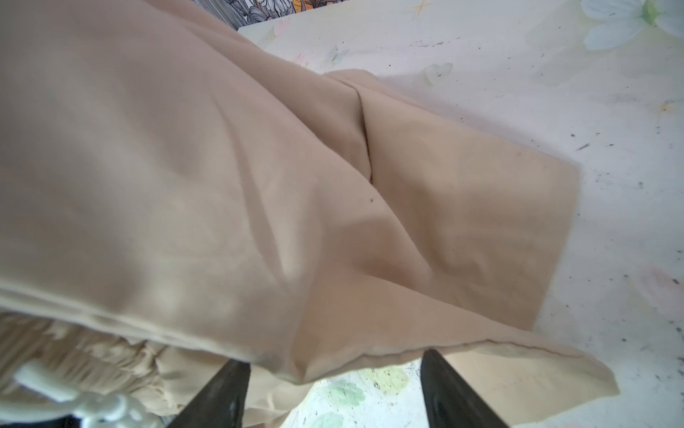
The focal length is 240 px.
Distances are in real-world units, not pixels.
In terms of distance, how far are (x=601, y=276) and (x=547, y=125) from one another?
0.14 m

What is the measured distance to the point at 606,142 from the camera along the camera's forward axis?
215 mm

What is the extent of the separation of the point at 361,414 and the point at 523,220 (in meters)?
0.23

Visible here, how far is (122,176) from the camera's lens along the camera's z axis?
72 mm

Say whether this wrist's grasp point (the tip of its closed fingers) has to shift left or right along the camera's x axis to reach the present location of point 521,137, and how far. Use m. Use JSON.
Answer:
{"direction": "right", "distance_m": 0.193}

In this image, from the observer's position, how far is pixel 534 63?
0.27 metres

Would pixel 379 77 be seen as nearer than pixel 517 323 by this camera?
No

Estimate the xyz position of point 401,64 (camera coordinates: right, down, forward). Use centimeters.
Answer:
(9.7, -22.1, 35.2)

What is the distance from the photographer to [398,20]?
15.13 inches

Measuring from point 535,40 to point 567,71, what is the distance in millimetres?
56

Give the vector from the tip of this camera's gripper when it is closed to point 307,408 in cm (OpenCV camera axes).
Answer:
(-3.0, 13.6, 16.8)

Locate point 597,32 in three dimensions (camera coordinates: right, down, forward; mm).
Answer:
(268, -185, 246)

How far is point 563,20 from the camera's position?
0.27 m

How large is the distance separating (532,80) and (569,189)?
12.6cm

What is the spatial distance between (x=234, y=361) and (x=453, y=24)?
441 mm

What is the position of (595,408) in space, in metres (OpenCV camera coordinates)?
(0.186, 0.121, 0.170)

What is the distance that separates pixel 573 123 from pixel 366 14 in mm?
368

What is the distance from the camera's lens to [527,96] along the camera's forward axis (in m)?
0.26

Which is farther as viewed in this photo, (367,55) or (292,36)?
(292,36)

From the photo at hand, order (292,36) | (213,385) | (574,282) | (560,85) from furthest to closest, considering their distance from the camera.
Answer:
(292,36) → (560,85) → (574,282) → (213,385)

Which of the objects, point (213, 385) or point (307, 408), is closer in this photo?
point (213, 385)

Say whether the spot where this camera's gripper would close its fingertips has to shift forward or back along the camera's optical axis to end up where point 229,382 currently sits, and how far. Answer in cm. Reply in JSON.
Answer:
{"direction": "back", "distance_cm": 2.0}

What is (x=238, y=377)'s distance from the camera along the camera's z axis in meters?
0.08

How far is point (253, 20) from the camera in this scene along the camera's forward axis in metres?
0.64

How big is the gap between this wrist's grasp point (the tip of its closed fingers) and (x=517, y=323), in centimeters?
19.3

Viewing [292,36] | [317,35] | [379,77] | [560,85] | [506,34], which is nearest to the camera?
[560,85]

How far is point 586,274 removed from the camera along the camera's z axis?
0.638 feet
